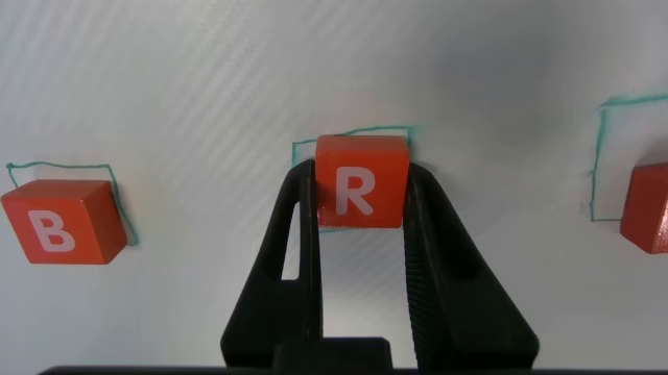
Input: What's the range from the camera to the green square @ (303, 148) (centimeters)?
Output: 12.1cm
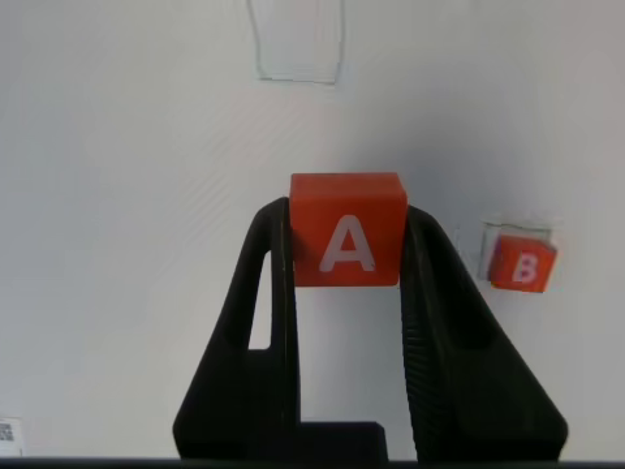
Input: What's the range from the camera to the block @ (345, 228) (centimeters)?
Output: 10.6cm
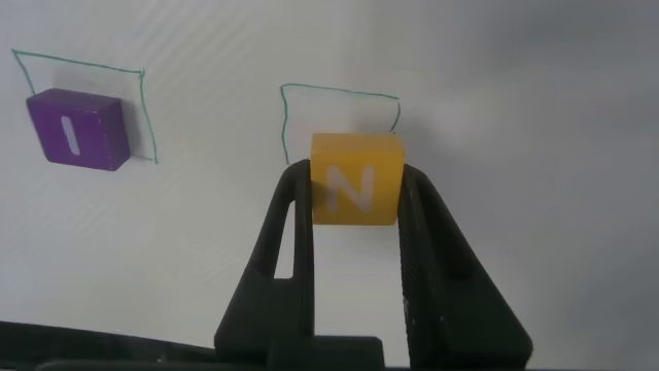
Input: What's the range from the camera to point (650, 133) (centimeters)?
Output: 14.1cm
